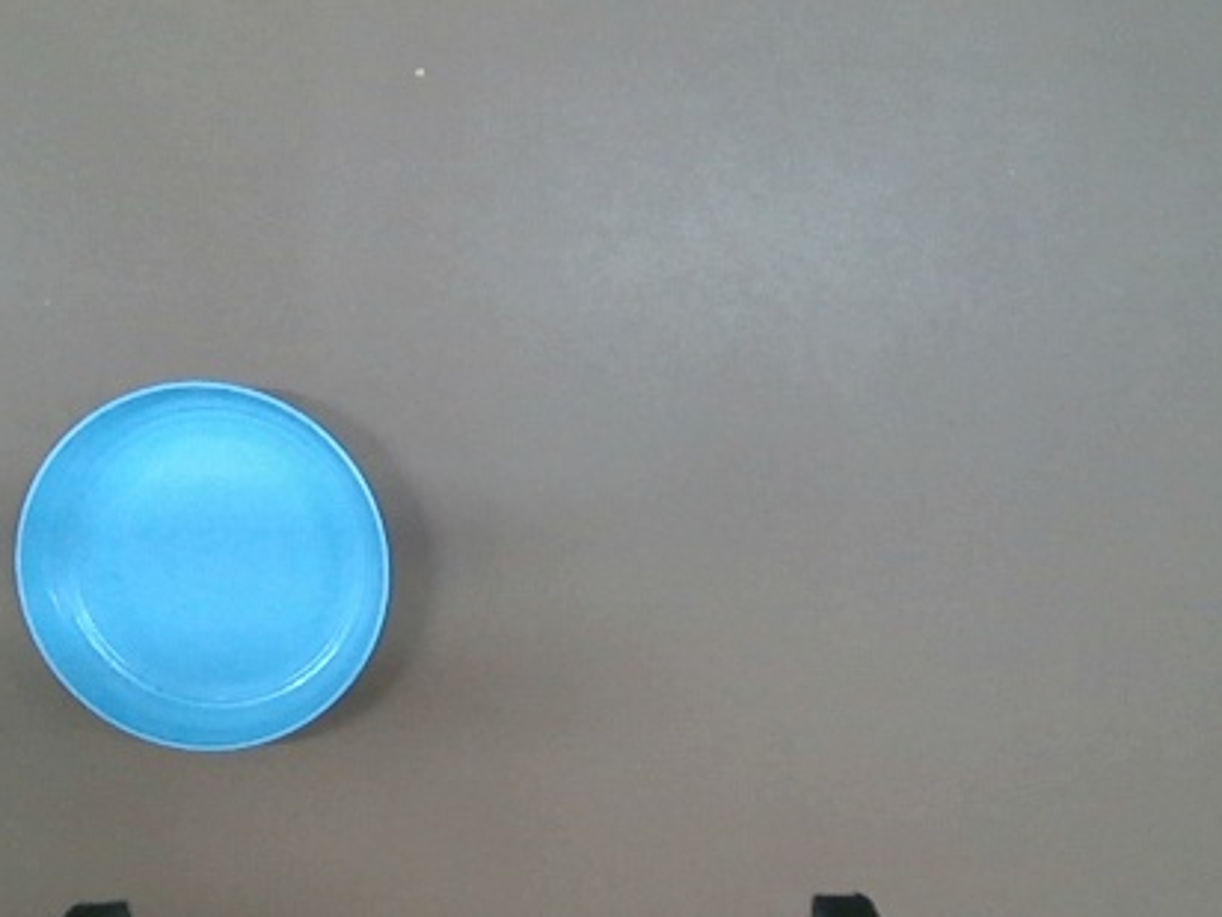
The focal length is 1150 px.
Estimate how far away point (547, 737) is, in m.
0.639
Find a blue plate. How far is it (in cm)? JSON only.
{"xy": [203, 556], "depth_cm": 62.0}
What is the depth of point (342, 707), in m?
0.637
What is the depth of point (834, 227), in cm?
60.5
